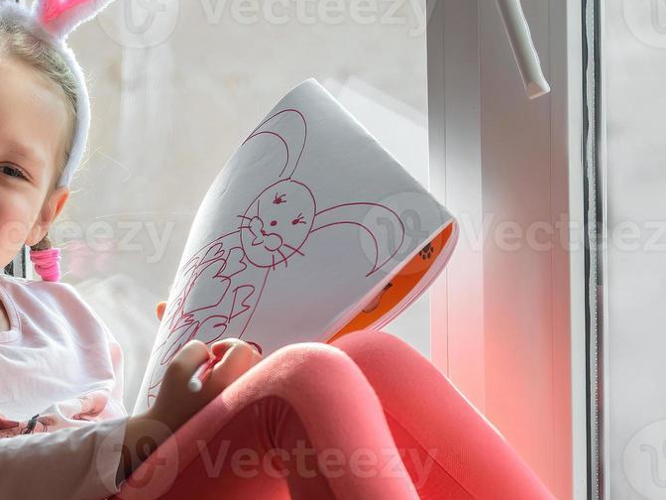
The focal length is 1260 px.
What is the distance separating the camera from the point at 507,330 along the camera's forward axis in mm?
1234

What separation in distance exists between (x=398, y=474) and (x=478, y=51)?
1.57 feet

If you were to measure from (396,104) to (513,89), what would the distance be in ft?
0.43

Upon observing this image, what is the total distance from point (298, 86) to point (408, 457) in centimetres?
38

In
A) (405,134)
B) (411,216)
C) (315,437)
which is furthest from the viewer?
(405,134)

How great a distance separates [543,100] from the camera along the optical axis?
4.00ft

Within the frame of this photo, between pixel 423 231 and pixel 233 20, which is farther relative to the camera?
pixel 233 20

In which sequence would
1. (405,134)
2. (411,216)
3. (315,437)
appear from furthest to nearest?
(405,134), (411,216), (315,437)

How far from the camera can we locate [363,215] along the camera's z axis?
3.63 ft

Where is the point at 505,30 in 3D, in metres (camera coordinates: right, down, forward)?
(0.16, -0.21, 1.22)

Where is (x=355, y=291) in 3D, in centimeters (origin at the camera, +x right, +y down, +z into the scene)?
(2, 4, 108)

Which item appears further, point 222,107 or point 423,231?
point 222,107

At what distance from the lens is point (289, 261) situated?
3.67 ft

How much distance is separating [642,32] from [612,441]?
39 centimetres

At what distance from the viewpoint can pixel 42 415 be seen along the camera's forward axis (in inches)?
43.9

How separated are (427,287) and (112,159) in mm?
435

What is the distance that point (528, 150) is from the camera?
1.22 meters

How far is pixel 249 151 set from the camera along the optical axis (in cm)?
121

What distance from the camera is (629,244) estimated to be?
1241mm

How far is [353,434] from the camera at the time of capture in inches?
36.4

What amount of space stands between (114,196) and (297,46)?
10.5 inches

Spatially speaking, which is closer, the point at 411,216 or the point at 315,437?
the point at 315,437

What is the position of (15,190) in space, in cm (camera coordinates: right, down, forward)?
(-30, -6, 117)
